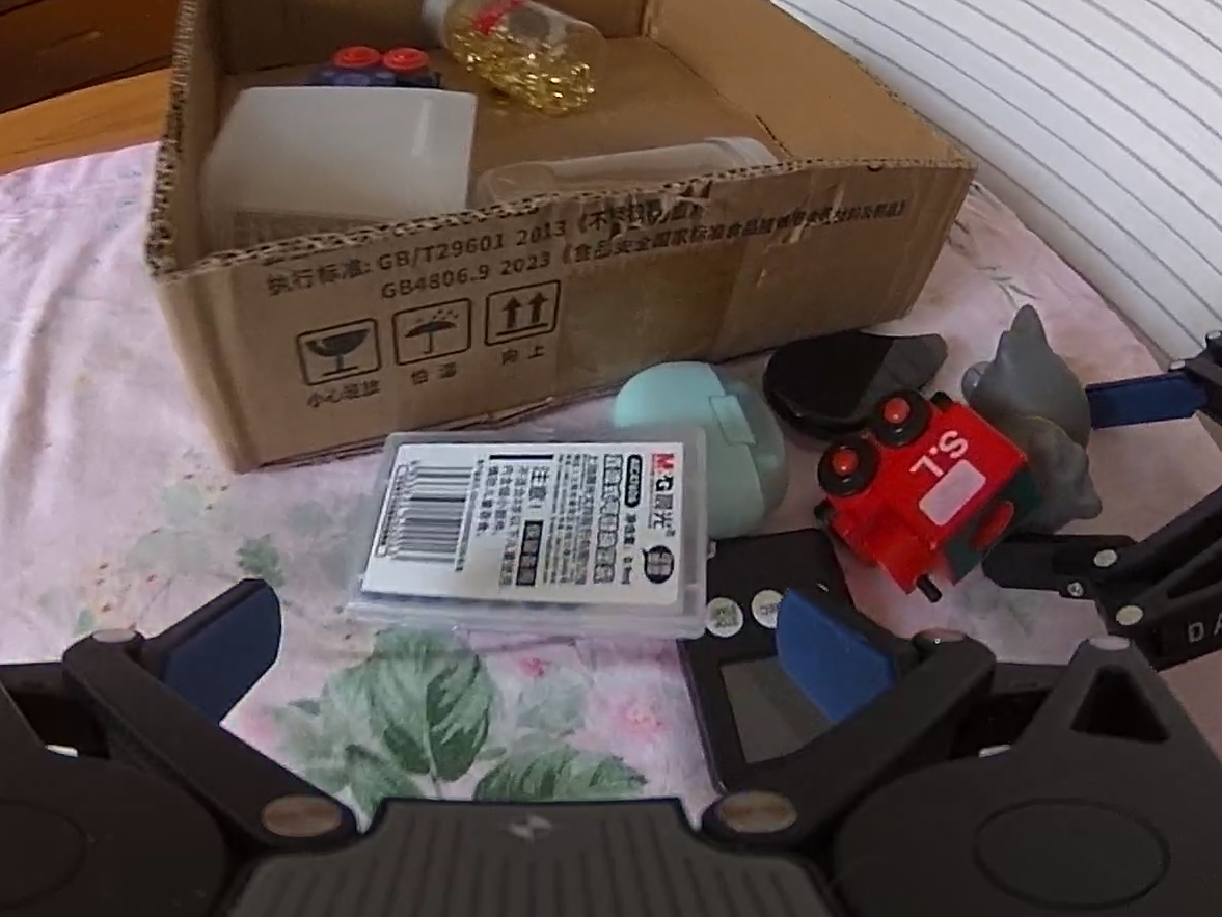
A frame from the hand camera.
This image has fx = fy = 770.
To head to the white barcode label seen at <477, 520>, should the white container seen at <298, 159> move down or up in the image? down
Tell me if the white container seen at <298, 159> is up or down from the cardboard box seen at <321, 342> in this photo. up
